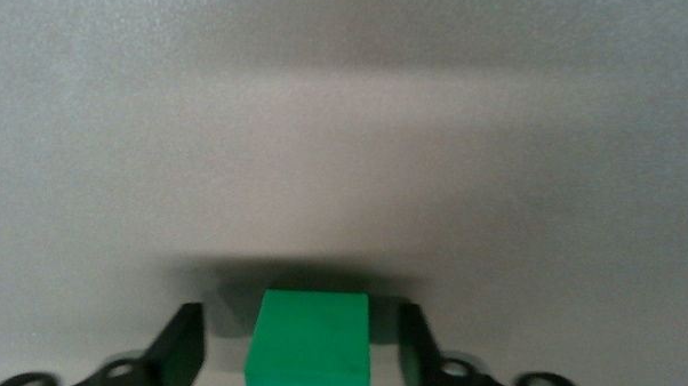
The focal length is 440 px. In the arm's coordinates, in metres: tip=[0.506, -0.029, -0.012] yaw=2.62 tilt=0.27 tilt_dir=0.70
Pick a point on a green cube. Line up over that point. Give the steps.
Green cube: at (306, 369)
Where the gripper would land: (301, 341)
Error right in the picture ≈ 0.008 m
Error up in the picture ≈ 0.026 m (as if seen from straight overhead; perspective puts the point's pixel below the landing spot)
Picture right, in the arm's axes = (cos(yaw), sin(yaw)) = (cos(2.62), sin(2.62)) = (-0.867, 0.498)
Picture up, in the arm's axes = (-sin(yaw), cos(yaw)) = (-0.498, -0.867)
Move = error right · picture right + error up · picture up = 0.008 · (-0.867, 0.498) + 0.026 · (-0.498, -0.867) = (-0.020, -0.019) m
Target = tip + move = (0.506, -0.029) + (-0.020, -0.019) = (0.486, -0.048) m
Distance to move = √((-0.020)² + (-0.019)²) = 0.028 m
Lined up to begin with (within 0.02 m)? 0.028 ≥ 0.02, so no
